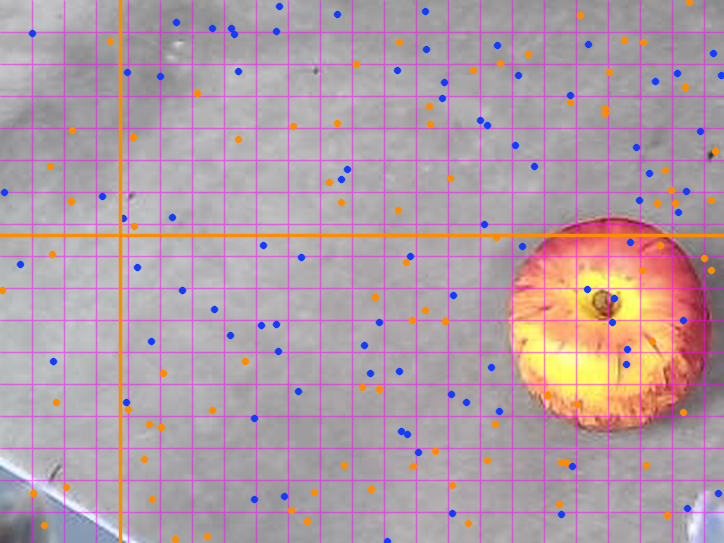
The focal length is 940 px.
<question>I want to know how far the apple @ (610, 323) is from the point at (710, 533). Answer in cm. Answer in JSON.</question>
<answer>{"value_cm": 18.5}</answer>
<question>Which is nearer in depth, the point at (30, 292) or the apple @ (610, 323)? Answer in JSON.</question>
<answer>{"value": "apple @ (610, 323)"}</answer>
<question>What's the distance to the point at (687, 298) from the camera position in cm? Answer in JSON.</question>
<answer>{"value_cm": 30.3}</answer>
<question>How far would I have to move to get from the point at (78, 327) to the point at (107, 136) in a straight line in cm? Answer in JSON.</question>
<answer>{"value_cm": 12.6}</answer>
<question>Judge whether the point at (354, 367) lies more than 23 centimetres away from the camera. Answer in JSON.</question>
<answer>{"value": true}</answer>
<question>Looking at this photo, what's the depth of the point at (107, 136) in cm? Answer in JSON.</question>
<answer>{"value_cm": 55.3}</answer>
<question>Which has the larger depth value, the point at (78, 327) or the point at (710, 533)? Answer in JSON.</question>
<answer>{"value": "point at (78, 327)"}</answer>
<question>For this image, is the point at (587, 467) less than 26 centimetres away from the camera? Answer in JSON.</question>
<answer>{"value": false}</answer>
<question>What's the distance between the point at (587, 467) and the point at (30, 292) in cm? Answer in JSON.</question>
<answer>{"value_cm": 31.7}</answer>
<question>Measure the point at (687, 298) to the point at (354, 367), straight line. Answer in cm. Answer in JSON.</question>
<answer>{"value_cm": 15.6}</answer>
